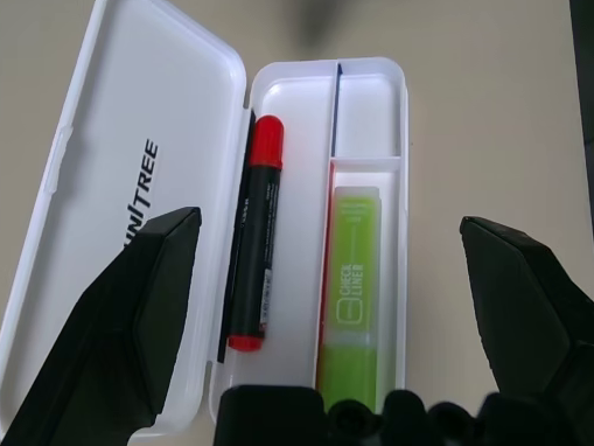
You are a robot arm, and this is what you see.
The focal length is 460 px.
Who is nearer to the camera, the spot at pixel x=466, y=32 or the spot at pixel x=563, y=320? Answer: The spot at pixel x=563, y=320
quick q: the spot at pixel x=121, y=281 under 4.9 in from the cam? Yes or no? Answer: Yes
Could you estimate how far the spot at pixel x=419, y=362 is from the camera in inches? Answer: 8 in
